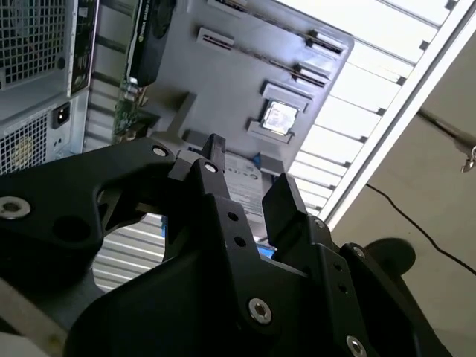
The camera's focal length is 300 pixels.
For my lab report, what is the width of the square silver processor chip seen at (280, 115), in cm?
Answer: 3.5 cm
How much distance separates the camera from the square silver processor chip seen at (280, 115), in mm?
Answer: 341 mm
